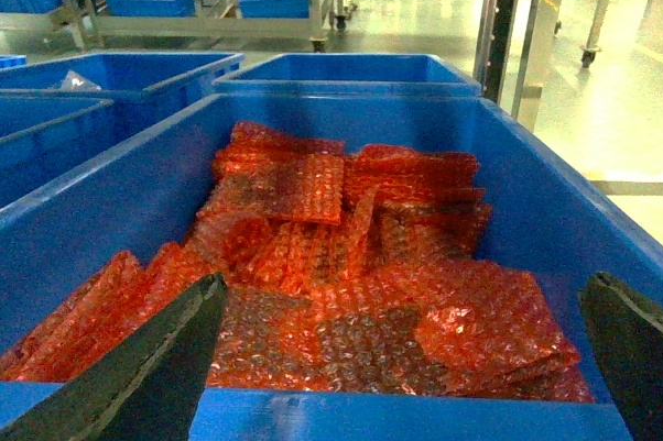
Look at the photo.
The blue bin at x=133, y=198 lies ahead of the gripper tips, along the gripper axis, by 22 centimetres.
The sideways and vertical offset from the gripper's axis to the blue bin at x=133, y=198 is 19 centimetres to the left and 11 centimetres down.
